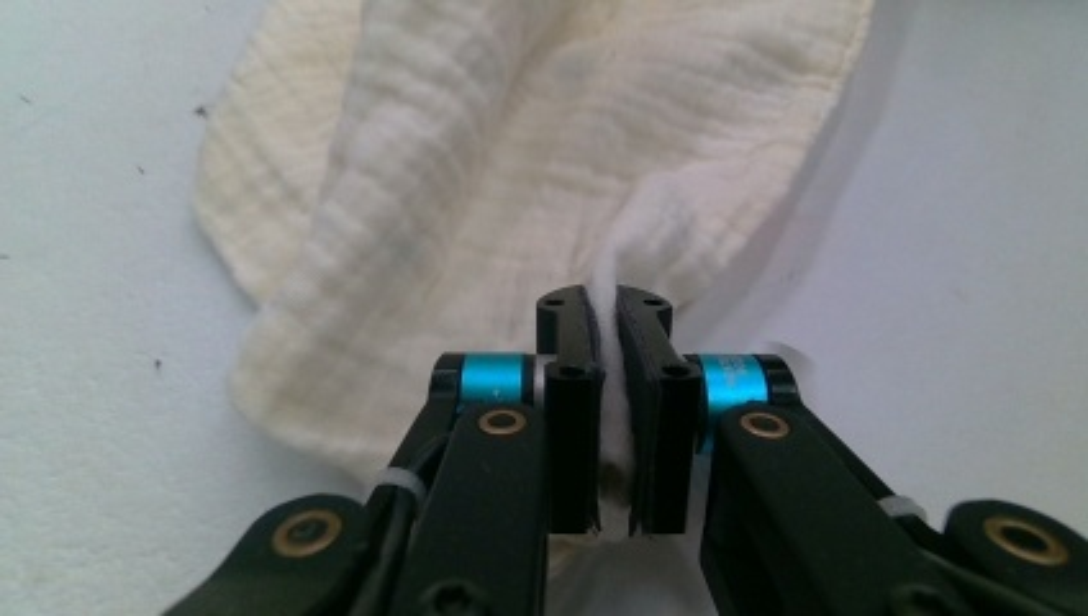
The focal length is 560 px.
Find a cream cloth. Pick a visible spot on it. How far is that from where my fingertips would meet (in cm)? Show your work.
Where the fingertips would meet: at (591, 345), depth ≈ 11.4 cm
Cream cloth: at (481, 152), depth ≈ 14.4 cm
Ahead = object depth - fingertip depth = 14.4 - 11.4 = 3.0 cm
Right of the fingertips ≈ -2.6 cm
Down from the fingertips ≈ -4.8 cm
Straight-line distance = √(ahead² + right² + down²) = √(3.0² + (-2.6)² + (-4.8)²) = 6.2 cm
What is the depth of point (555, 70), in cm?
17.0
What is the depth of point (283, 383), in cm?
9.8
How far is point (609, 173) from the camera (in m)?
0.149
